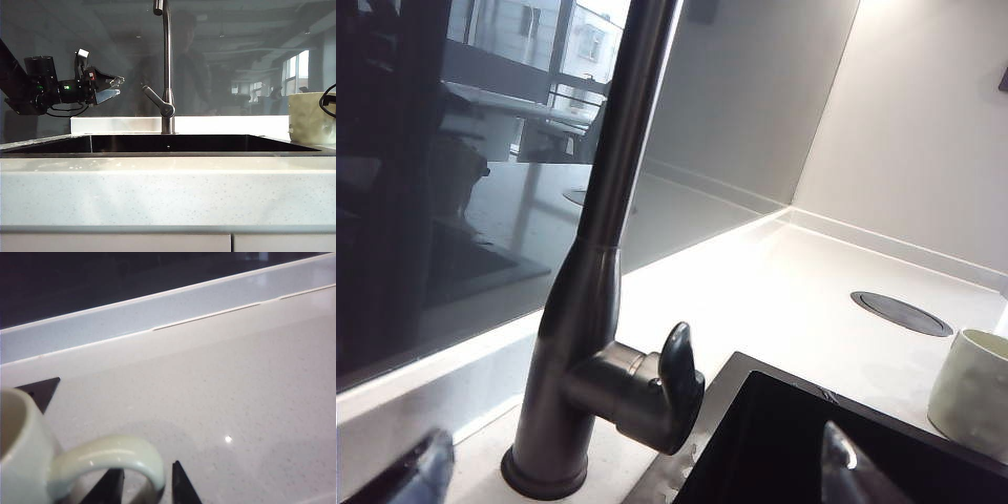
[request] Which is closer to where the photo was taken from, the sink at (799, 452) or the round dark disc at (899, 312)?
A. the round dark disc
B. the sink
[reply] B
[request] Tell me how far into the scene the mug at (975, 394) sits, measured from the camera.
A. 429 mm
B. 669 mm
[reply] A
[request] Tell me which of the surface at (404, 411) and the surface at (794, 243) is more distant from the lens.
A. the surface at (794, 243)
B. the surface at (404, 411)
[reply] A
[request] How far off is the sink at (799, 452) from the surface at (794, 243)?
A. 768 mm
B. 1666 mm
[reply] A
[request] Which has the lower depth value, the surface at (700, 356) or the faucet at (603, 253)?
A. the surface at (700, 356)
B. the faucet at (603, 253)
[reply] B
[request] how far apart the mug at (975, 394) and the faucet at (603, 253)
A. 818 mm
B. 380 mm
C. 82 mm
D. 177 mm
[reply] B
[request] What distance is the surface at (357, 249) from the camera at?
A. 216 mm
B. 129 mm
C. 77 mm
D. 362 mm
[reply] A
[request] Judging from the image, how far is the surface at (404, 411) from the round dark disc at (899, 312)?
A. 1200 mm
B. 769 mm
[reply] B
